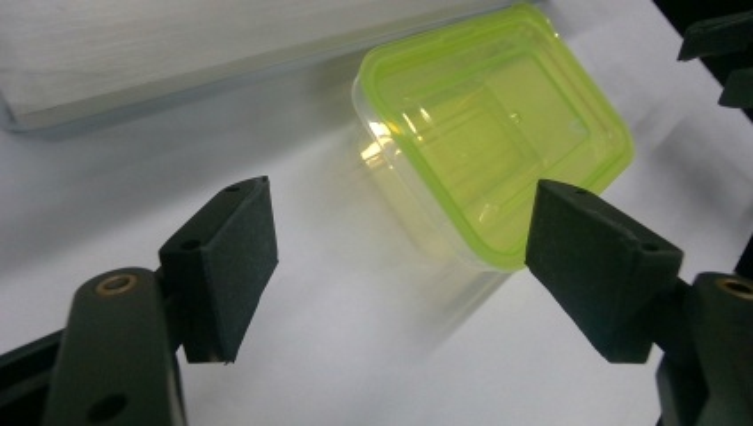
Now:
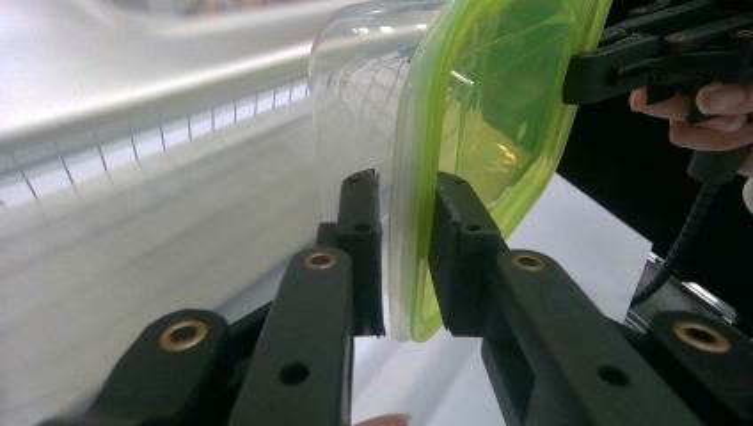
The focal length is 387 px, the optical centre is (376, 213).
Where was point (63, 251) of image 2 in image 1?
out of view
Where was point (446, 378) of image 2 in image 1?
hidden
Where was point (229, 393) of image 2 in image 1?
on the gripper
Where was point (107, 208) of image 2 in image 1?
out of view
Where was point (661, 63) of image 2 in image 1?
moved
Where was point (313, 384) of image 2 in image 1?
on the gripper
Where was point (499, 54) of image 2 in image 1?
out of view
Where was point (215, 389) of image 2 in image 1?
on the gripper
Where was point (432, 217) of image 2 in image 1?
moved
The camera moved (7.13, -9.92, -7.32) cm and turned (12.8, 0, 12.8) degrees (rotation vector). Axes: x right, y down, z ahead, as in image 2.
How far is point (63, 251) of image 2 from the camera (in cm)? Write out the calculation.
Same point in image 1: out of view, so can't triangulate
Depth ≈ 27.3 cm
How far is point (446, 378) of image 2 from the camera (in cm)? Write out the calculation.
Same point in image 1: hidden, so can't triangulate
Depth ≈ 31.5 cm
